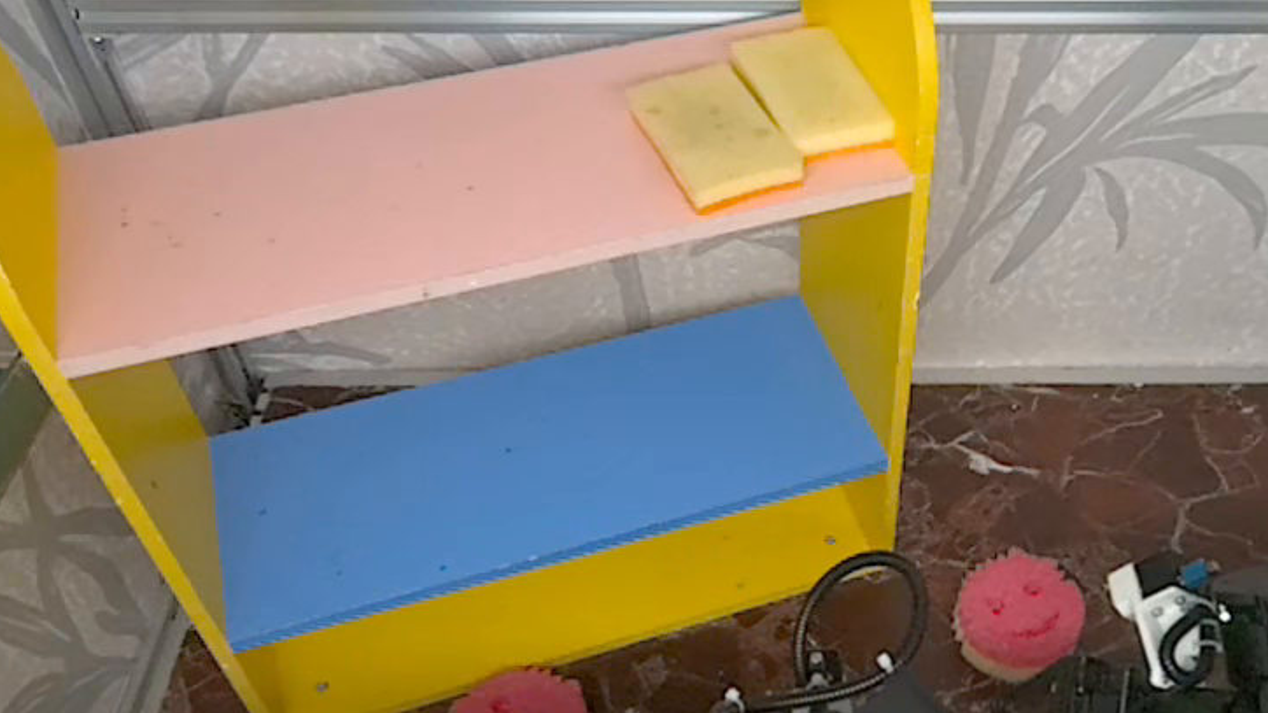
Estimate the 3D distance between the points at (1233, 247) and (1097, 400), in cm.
18.4
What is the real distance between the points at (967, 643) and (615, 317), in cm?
46.7
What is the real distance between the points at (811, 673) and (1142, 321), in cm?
59.9
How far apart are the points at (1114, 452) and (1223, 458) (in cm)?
9.8
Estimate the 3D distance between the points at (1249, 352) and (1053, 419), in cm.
22.4
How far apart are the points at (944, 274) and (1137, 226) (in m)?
0.18
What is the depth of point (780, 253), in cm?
117.4
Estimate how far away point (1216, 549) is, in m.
1.12
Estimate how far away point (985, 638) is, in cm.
101.5
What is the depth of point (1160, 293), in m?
1.22
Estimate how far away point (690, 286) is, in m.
1.20
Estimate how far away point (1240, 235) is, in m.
1.17
